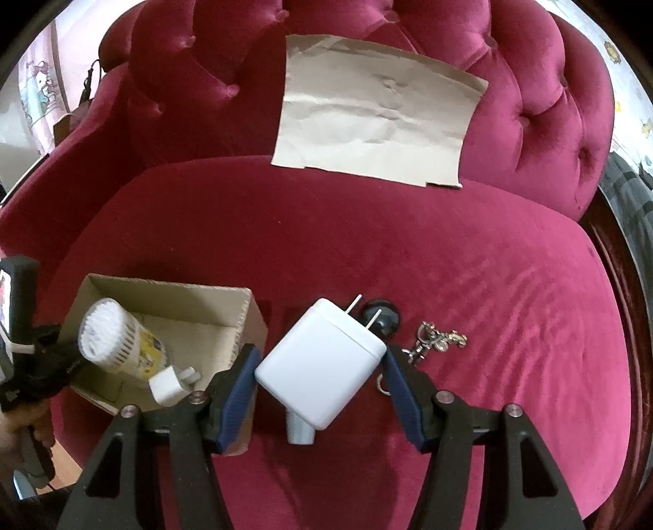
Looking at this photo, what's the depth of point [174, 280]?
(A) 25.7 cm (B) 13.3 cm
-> (A) 25.7 cm
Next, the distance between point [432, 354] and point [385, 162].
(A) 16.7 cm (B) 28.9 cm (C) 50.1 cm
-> (B) 28.9 cm
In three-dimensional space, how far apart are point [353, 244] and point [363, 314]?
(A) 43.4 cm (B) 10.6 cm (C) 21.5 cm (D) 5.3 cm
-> (B) 10.6 cm
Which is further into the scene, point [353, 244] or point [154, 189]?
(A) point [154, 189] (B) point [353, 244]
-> (A) point [154, 189]
